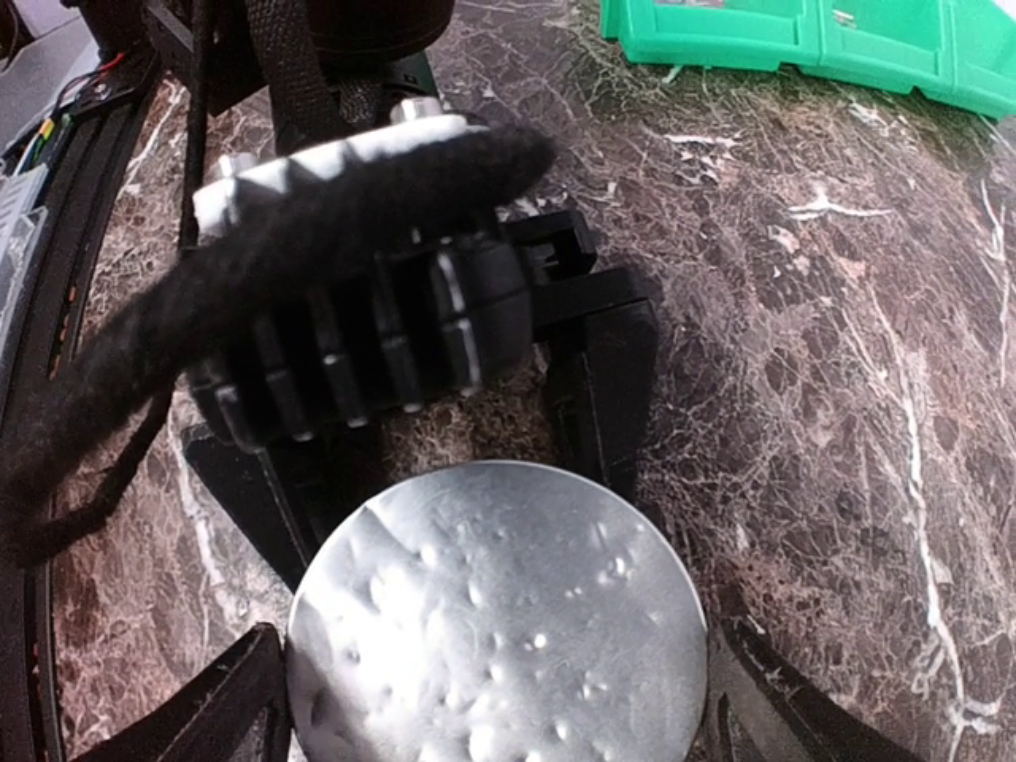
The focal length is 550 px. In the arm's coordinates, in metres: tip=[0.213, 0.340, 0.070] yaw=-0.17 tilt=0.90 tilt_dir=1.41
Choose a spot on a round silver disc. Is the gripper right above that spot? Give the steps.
Round silver disc: at (496, 615)
Where the gripper would land: (495, 658)
Error right in the image: about 0.001 m
Error up in the image: about 0.008 m
Image right, in the arm's axes = (cos(yaw), sin(yaw)) = (cos(-0.17), sin(-0.17)) = (0.986, -0.169)
Image up, in the arm's axes = (-sin(yaw), cos(yaw)) = (0.169, 0.986)
Move = error right * image right + error up * image up = 0.001 * (0.986, -0.169) + 0.008 * (0.169, 0.986) = (0.002, 0.008) m
New position = tip + move = (0.213, 0.340) + (0.002, 0.008) = (0.215, 0.348) m
Distance to move = sqrt(0.002^2 + 0.008^2) = 0.008 m
Lined up (within 0.02 m)? 0.008 < 0.02, so yes
